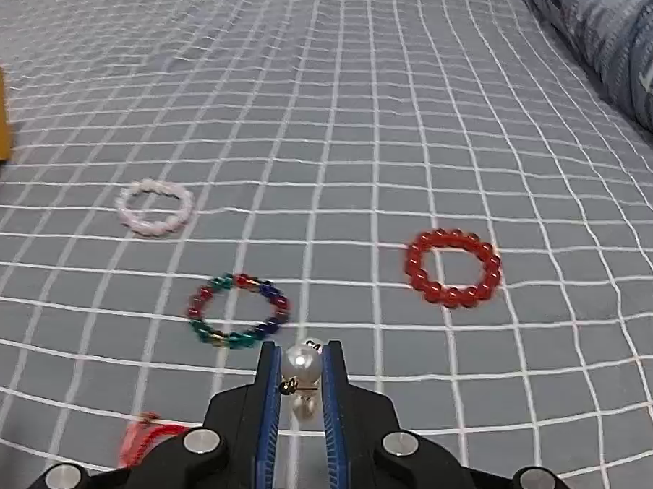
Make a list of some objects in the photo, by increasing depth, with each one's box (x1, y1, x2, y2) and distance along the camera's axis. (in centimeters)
1. red string bracelet: [119, 412, 187, 467]; 23.4 cm
2. multicolored bead bracelet: [187, 272, 289, 348]; 28.0 cm
3. red bead bracelet: [404, 228, 501, 309]; 30.0 cm
4. white bead bracelet: [116, 178, 193, 237]; 35.0 cm

